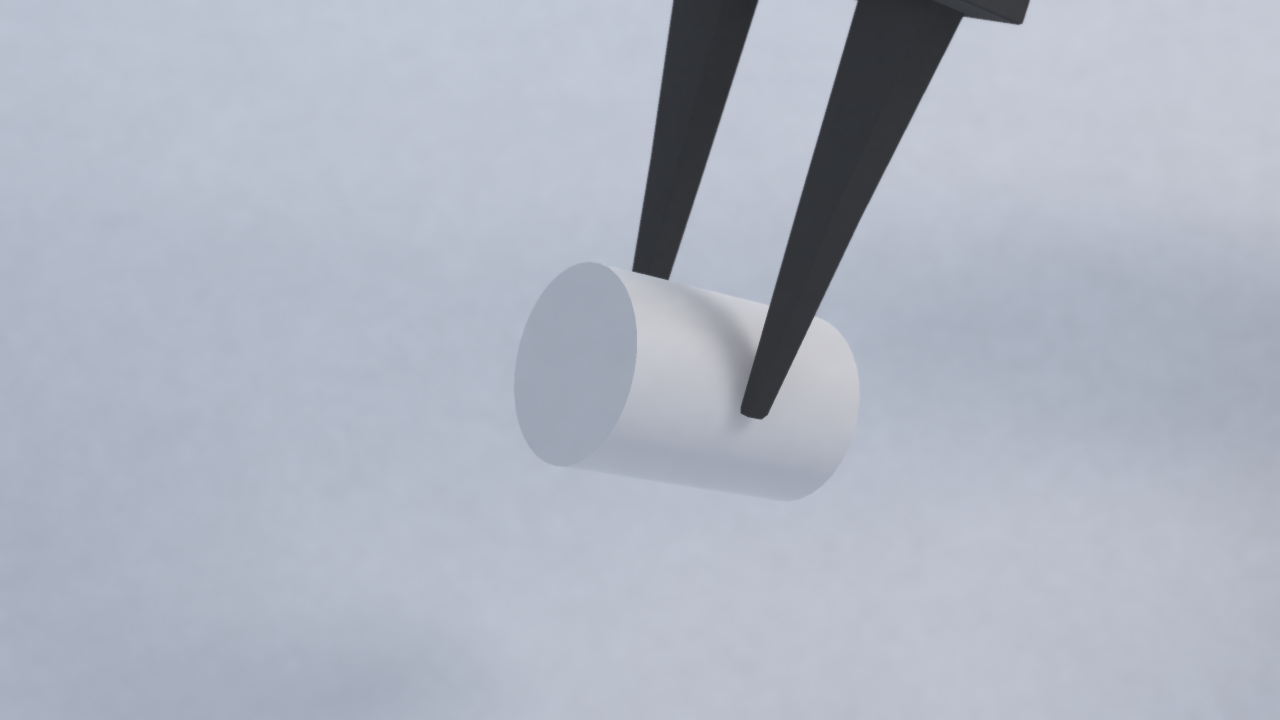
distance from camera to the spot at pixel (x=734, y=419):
0.402 meters
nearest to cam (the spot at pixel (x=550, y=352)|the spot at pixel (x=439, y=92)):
The spot at pixel (x=550, y=352)
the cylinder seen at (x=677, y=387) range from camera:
0.391 meters
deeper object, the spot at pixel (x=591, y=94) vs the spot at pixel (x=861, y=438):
The spot at pixel (x=591, y=94)
